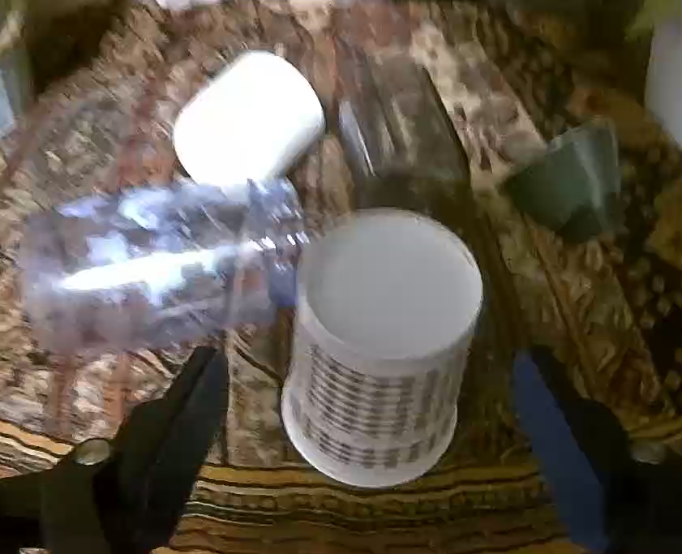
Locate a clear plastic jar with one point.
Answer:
[158,269]

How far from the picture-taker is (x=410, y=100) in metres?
0.242

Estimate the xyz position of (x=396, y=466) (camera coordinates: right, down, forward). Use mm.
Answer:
(20, 72, 177)

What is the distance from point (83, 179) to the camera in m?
0.298

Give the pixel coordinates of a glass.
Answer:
(401, 135)

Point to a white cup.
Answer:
[251, 115]

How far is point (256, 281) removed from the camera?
20.4 centimetres

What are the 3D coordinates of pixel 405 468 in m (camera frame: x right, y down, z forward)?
(0.024, 0.074, 0.180)

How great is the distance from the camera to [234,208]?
19.6 cm

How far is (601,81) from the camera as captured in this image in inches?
14.18

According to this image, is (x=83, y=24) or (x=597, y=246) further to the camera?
(x=83, y=24)

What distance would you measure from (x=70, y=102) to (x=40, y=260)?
9.86 inches

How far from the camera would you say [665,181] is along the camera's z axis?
0.295m

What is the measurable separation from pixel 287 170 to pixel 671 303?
23.3cm

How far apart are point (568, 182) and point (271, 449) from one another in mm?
189

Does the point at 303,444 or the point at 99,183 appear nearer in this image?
the point at 303,444

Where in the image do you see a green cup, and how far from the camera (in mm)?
(572, 180), 229 mm

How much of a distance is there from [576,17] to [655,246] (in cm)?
24.5

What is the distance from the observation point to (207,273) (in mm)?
192

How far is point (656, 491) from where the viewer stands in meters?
0.067

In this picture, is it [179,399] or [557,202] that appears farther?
[557,202]
